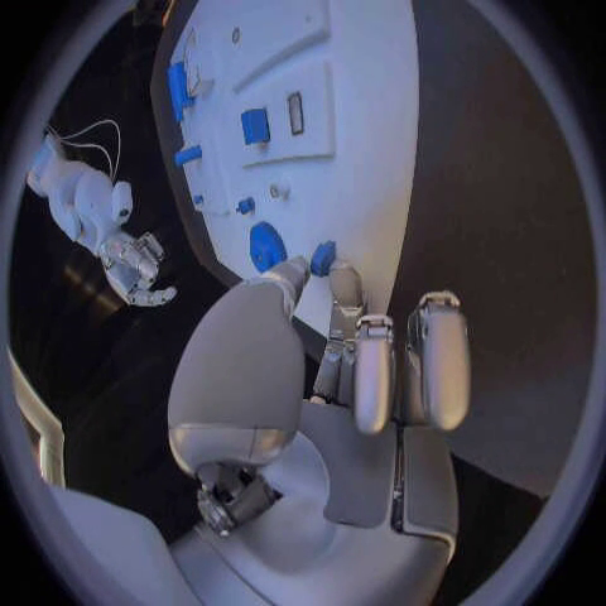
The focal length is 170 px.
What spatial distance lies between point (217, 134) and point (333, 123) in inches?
6.30

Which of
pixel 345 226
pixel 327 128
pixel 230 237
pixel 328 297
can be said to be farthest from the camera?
pixel 230 237

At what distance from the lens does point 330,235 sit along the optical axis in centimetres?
14.2

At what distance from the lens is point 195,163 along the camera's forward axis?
0.702 feet

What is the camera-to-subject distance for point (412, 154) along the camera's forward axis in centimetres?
7.3

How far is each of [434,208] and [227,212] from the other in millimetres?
256

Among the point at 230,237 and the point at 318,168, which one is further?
the point at 230,237

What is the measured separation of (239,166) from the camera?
6.45 inches

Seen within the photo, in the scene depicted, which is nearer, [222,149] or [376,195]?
[376,195]

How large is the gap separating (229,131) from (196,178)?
144 mm

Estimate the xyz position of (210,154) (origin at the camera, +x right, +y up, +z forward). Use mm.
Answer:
(-133, 163, 182)

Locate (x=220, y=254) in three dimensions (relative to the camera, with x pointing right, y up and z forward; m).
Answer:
(-0.192, 0.085, 0.351)

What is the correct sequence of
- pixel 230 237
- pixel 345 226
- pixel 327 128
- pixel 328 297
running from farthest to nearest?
pixel 230 237 → pixel 328 297 → pixel 345 226 → pixel 327 128

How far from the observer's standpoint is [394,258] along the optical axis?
0.116 metres

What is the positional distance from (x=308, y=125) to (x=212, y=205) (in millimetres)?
218

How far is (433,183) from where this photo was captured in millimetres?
73

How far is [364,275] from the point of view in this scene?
14.1 centimetres

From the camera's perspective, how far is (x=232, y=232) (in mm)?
259

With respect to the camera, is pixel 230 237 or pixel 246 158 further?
pixel 230 237

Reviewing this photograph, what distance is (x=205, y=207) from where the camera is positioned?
0.263m

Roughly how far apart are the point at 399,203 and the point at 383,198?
0.44 inches

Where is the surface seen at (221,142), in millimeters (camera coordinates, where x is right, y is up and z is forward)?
(-102, 155, 159)

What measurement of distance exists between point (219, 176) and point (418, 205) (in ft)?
0.777
